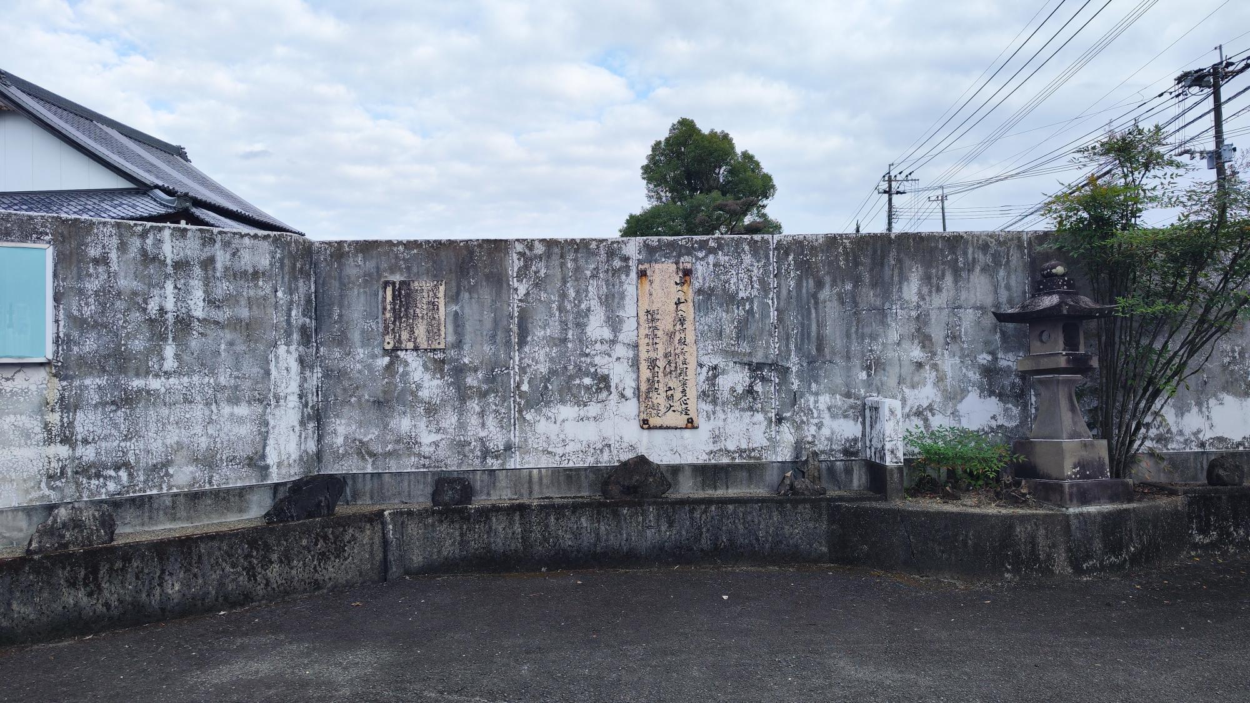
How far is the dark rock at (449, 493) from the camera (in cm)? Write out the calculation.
Edges: (432, 492), (472, 492)
Real size: about 36.8 cm
Size in pixels = 472 - 432 = 40 px
Focal length: about 750 px
Depth = focal length * real size / size in pixels = 750 * 36.8 / 40 = 690.0 cm
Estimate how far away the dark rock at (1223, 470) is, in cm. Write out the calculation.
Edges: (1206, 473), (1244, 473)
Real size: about 36.8 cm
Size in pixels = 1244 - 1206 = 38 px
Depth = focal length * real size / size in pixels = 750 * 36.8 / 38 = 726.3 cm
